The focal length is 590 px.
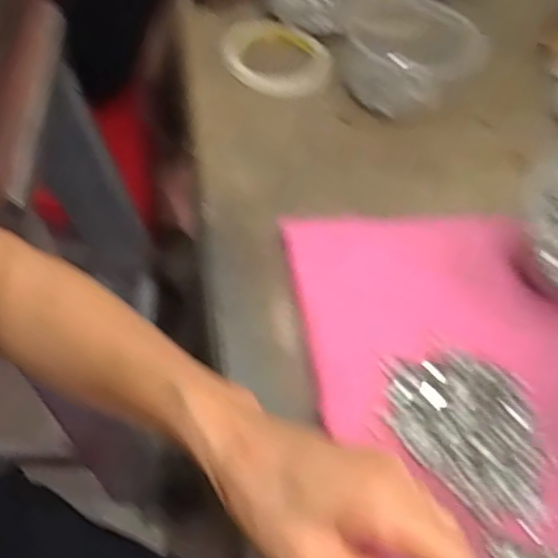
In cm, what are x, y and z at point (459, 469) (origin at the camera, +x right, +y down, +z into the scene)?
(10.6, 11.5, 36.0)

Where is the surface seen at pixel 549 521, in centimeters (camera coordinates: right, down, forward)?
(15.4, 14.0, 35.0)

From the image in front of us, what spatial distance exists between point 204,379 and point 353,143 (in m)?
0.32

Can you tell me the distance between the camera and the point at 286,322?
423 millimetres

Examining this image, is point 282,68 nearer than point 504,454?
No

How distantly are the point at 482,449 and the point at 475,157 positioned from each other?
0.32 meters

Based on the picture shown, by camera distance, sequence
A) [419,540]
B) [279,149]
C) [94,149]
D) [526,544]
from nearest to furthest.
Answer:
[419,540]
[526,544]
[279,149]
[94,149]

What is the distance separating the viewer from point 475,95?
57.6 centimetres

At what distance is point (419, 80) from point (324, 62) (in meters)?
0.09

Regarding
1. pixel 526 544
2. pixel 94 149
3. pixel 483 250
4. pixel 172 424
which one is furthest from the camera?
pixel 94 149

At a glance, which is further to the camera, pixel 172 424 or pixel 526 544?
pixel 526 544

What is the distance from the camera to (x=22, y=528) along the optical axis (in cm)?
42.5

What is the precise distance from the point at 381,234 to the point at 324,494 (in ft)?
0.85

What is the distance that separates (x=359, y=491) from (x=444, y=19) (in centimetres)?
47.5

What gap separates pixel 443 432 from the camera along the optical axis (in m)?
0.37

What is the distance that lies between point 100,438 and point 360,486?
704mm

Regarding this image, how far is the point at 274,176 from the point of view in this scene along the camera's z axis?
0.50 metres

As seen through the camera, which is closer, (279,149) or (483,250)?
(483,250)

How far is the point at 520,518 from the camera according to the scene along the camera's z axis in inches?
13.67

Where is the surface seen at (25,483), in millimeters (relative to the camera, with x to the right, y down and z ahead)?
(-216, 174, 470)

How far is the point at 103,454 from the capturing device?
87.4 centimetres

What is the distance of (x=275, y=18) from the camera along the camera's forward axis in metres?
0.63

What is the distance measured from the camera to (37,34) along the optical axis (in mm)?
631
